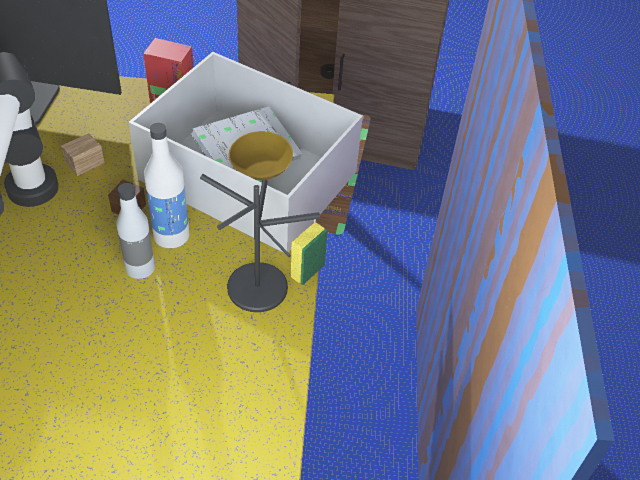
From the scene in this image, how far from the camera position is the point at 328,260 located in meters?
2.889

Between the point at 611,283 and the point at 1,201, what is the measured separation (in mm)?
2125

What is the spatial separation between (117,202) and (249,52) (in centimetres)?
131.1

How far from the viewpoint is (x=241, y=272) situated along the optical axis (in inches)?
66.25

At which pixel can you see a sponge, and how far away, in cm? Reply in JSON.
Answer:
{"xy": [308, 253], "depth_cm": 153.7}

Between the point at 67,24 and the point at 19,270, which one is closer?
the point at 19,270

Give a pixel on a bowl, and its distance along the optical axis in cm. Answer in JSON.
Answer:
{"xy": [261, 155], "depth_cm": 178.6}

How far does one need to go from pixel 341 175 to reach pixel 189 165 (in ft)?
1.118

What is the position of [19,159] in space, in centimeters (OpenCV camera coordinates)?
(-61.9, -16.6, 169.2)

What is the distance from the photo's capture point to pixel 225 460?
1425 mm

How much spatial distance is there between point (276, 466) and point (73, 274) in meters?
0.591

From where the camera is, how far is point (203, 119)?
1992 mm

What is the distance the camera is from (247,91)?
1.924m

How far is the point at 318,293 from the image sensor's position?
2791 millimetres

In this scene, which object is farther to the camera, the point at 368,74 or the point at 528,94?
the point at 368,74

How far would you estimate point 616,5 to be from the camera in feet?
13.321

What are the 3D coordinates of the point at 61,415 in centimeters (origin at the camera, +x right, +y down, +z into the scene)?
(-46.1, 31.3, 146.6)

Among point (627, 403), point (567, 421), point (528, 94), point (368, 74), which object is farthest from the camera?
point (368, 74)

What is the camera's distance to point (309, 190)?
5.559 ft
